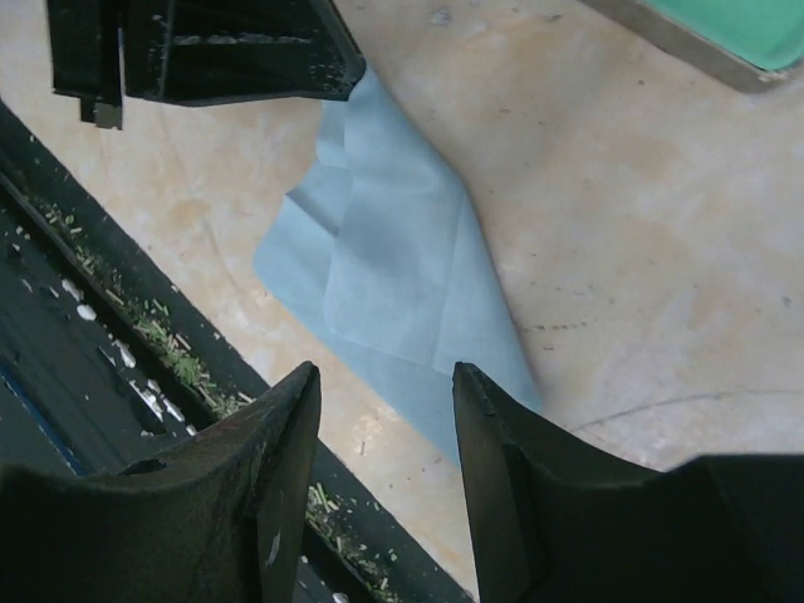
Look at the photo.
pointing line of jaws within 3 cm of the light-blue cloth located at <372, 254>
yes
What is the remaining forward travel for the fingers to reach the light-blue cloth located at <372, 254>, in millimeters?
Close to 66 mm.
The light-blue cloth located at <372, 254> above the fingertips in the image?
Yes.
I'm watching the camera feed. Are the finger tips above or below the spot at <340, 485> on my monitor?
The finger tips appear above the spot at <340, 485> in the picture.
